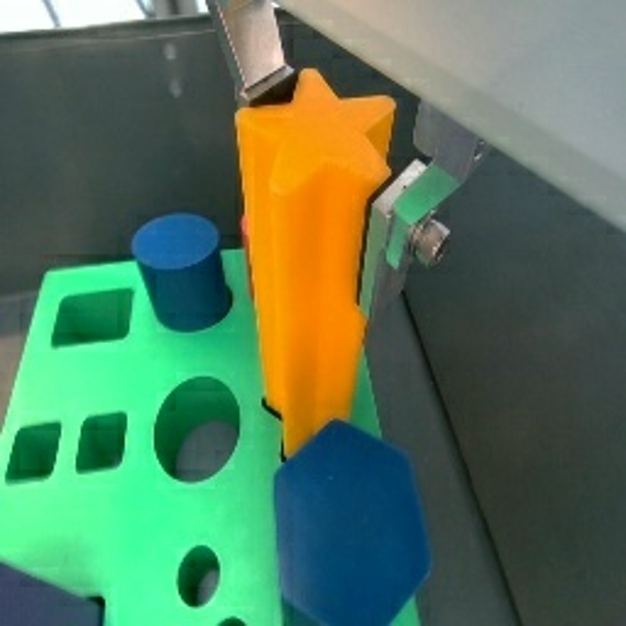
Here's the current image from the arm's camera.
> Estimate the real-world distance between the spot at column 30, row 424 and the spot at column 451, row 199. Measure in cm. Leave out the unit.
33.5
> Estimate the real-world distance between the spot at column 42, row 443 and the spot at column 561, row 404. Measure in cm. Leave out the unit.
32.9
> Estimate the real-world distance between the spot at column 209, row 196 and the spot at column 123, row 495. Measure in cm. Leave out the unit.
20.3
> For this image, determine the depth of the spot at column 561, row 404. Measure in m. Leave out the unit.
0.237
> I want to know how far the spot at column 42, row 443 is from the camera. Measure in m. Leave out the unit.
0.242
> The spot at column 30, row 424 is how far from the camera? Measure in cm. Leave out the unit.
23.3
